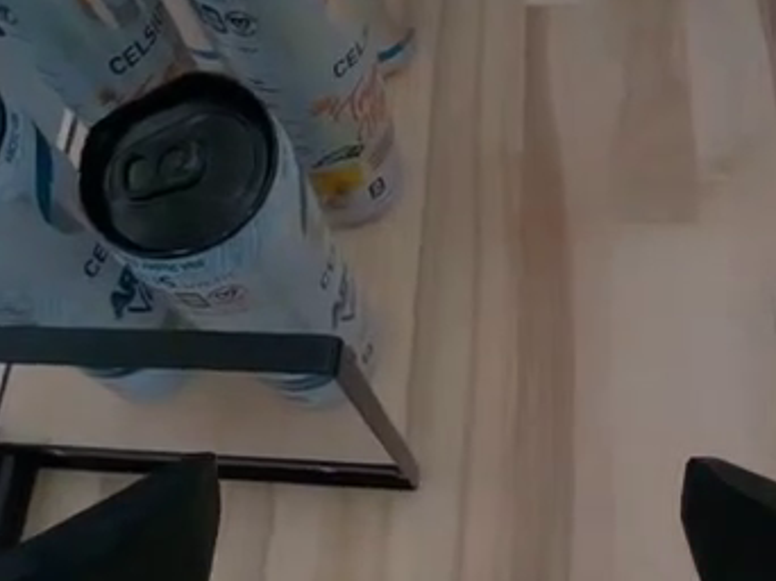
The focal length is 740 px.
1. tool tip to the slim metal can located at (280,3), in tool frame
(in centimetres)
left: 4.9, up: 8.5, forward: 15.5
